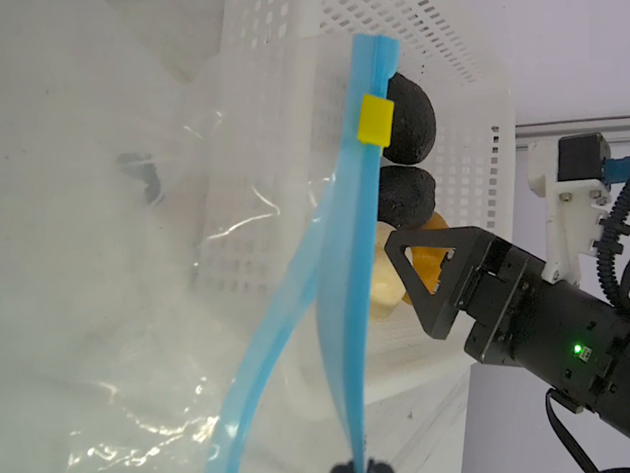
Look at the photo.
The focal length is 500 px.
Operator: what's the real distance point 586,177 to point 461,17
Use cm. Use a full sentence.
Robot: The segment joining point 586,177 and point 461,17 has a length of 17.8 cm.
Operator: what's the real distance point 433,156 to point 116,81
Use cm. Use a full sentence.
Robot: The segment joining point 433,156 and point 116,81 has a length of 34.9 cm.
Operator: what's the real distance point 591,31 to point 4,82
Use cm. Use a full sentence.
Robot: The segment joining point 591,31 and point 4,82 has a length of 56.6 cm.
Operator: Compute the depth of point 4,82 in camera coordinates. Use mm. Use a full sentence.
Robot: The camera sees point 4,82 at a depth of 228 mm.
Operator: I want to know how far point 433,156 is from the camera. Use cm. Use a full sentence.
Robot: The distance from the camera to point 433,156 is 52.8 cm.
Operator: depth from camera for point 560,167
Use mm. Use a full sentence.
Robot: The depth of point 560,167 is 294 mm.
